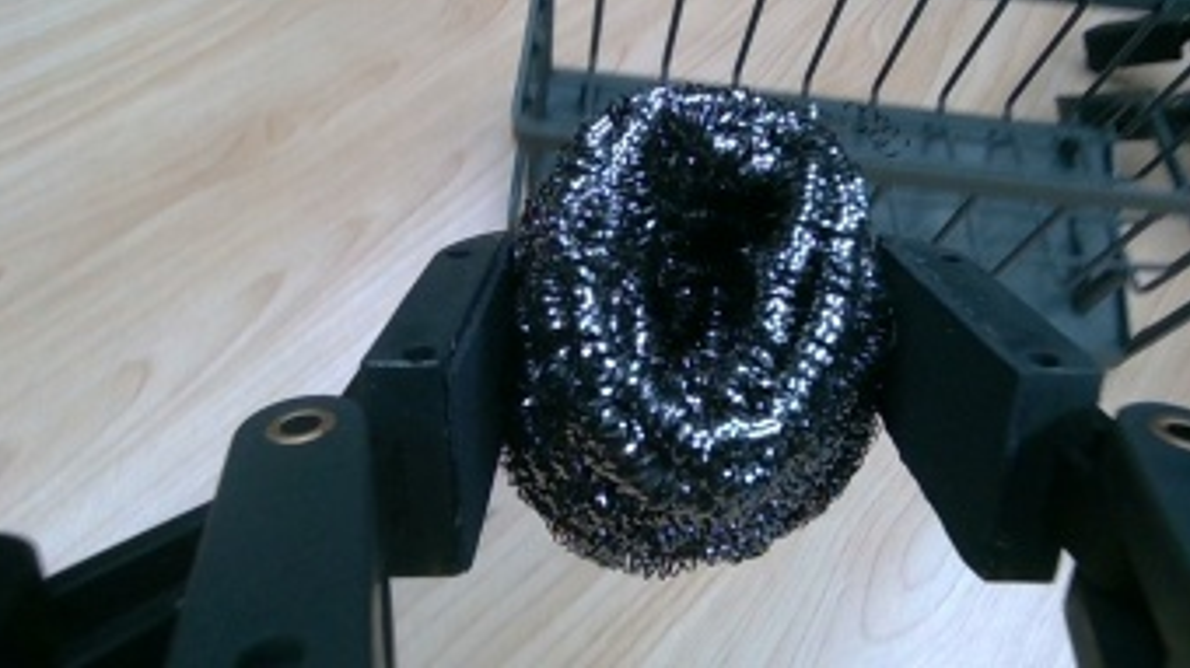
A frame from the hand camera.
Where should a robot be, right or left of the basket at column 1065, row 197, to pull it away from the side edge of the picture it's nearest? Left
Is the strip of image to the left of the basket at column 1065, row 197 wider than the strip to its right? Yes
